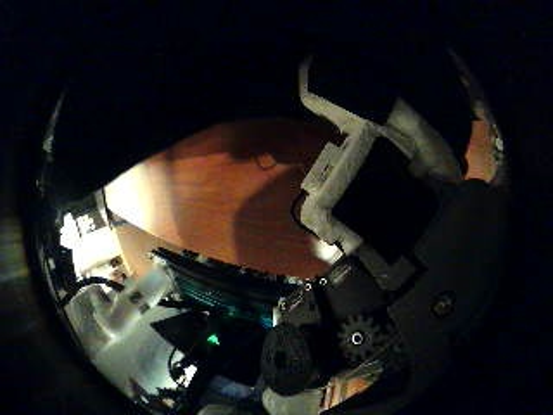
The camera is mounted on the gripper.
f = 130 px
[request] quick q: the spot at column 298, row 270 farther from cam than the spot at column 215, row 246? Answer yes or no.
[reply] No.
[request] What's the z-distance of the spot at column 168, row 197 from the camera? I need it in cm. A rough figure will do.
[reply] Somewhere near 16 centimeters.
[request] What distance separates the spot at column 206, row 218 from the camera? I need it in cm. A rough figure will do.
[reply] About 15 centimeters.
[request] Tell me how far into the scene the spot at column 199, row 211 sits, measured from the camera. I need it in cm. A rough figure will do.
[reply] 15 centimeters from the camera.
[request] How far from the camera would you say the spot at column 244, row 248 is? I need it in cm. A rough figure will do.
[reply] Roughly 14 centimeters.
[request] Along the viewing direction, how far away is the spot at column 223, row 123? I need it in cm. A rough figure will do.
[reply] Its depth is about 12 centimeters.
